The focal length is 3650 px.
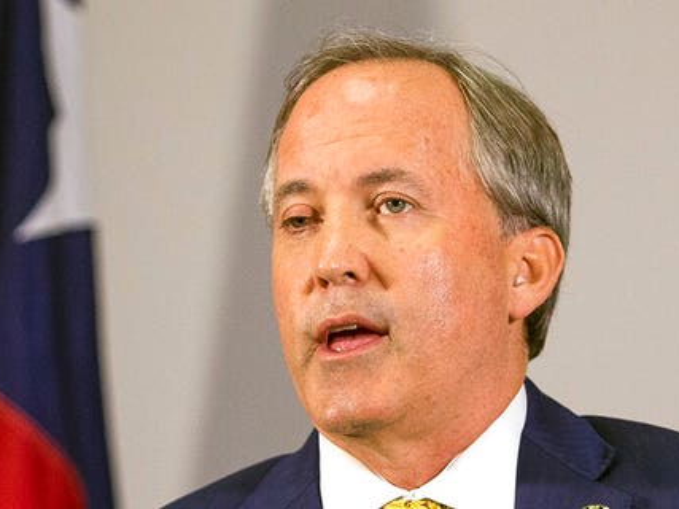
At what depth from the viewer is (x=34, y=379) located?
578 centimetres

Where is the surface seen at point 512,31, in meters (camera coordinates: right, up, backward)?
(0.34, 0.44, -7.16)

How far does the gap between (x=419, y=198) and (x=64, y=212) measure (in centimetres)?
117

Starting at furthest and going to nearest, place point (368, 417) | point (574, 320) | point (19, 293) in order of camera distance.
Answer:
point (574, 320) > point (19, 293) > point (368, 417)

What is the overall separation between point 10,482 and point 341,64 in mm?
929

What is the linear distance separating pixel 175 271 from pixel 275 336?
9.8 inches

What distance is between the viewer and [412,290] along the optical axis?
4762mm

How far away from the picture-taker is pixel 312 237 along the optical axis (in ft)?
16.2

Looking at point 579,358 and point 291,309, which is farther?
point 579,358

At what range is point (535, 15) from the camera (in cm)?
717

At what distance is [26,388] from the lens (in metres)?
5.77

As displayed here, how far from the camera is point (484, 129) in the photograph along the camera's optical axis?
201 inches

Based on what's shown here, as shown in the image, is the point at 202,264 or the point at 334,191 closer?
the point at 334,191

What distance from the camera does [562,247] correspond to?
5259mm

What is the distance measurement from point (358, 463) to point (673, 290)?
194 cm

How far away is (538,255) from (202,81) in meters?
2.24

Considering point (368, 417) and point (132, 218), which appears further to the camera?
point (132, 218)

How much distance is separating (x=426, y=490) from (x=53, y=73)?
1.34 metres

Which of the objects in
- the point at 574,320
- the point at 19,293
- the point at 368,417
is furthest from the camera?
the point at 574,320

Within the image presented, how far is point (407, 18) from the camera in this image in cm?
715

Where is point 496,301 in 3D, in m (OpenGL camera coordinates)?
(0.22, -0.06, -5.02)

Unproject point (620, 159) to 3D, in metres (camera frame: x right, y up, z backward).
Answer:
(0.54, 0.18, -6.97)

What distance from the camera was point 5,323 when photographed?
5796 millimetres
